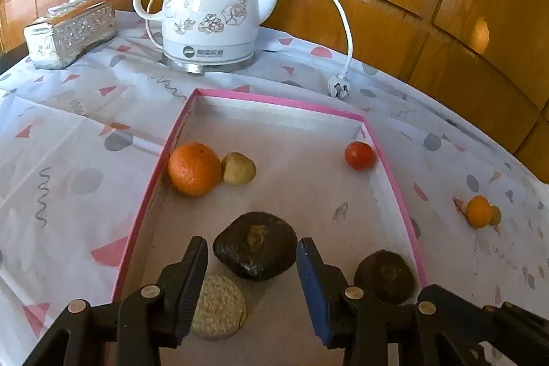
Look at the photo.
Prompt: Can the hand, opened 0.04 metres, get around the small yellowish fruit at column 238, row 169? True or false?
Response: true

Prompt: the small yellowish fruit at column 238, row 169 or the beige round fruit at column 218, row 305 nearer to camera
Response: beige round fruit

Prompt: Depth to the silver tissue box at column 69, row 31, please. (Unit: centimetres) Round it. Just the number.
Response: 30

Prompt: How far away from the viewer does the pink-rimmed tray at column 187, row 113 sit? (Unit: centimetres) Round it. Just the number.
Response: 22

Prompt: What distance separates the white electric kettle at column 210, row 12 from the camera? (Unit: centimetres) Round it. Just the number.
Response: 27

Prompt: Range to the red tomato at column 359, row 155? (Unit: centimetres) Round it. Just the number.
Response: 21

